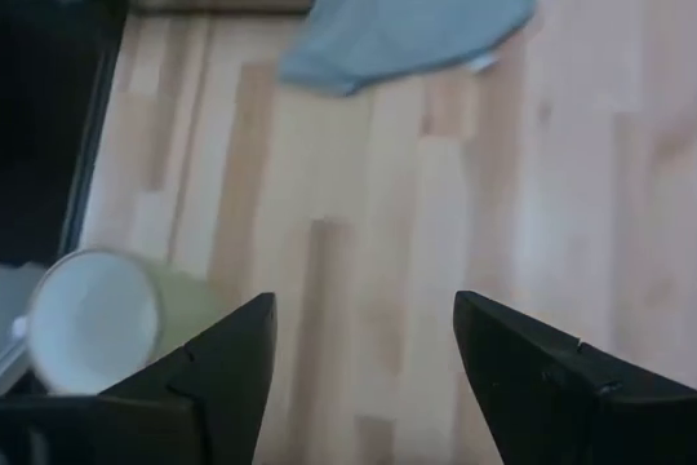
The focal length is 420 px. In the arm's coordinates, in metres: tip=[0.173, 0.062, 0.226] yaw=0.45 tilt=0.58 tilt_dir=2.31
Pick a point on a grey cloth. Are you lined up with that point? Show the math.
Grey cloth: at (371, 40)
Where the gripper would land: (392, 312)
Gap right in the image ≈ -0.010 m
Gap up in the image ≈ 0.238 m
Image right, in the arm's axes = (cos(yaw), sin(yaw)) = (cos(0.45), sin(0.45)) = (0.900, 0.435)
Image up, in the arm's axes = (-sin(yaw), cos(yaw)) = (-0.435, 0.900)
Move = gap right × image right + gap up × image up = -0.010 × (0.900, 0.435) + 0.238 × (-0.435, 0.900) = (-0.113, 0.210) m
Goal = tip + move = (0.173, 0.062) + (-0.113, 0.210) = (0.060, 0.272) m
Distance to move = √((-0.113)² + 0.210²) = 0.238 m
Lined up (within 0.02 m)? 0.238 ≥ 0.02, so no
